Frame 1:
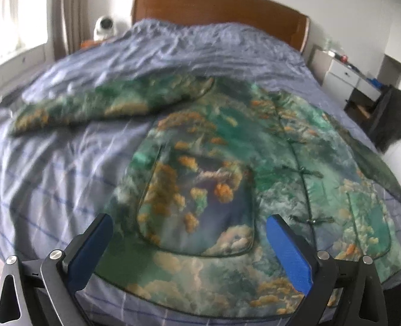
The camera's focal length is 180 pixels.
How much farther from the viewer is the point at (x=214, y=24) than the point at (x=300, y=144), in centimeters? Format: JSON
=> {"value_cm": 95.3}
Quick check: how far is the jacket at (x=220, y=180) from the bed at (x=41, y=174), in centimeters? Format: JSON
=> {"value_cm": 27.0}
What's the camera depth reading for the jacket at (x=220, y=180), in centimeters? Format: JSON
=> {"value_cm": 23.6}
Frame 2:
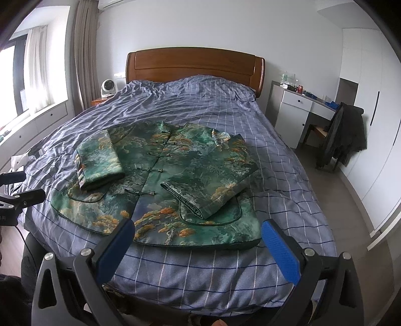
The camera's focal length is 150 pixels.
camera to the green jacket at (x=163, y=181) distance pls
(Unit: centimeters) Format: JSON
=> {"value_cm": 40.0}
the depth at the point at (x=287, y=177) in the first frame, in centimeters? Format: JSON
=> {"value_cm": 26.3}
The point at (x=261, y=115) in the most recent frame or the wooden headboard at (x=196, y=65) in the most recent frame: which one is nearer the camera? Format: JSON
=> {"value": "point at (x=261, y=115) in the most recent frame"}
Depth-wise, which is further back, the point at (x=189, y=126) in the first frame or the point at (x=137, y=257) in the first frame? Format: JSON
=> {"value": "point at (x=189, y=126) in the first frame"}
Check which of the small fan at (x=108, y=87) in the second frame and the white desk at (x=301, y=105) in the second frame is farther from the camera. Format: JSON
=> {"value": "small fan"}
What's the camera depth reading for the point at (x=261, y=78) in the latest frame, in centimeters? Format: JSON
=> {"value_cm": 152.8}
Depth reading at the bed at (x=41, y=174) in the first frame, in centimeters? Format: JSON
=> {"value_cm": 20.5}
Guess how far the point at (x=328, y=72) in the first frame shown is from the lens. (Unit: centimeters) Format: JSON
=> {"value_cm": 128.9}
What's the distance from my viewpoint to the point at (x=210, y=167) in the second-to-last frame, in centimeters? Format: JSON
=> {"value_cm": 24.8}
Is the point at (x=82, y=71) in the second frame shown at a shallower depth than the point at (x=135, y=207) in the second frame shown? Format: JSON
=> {"value": false}
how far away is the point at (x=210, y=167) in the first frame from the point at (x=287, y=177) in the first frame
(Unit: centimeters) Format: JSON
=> {"value_cm": 12.3}
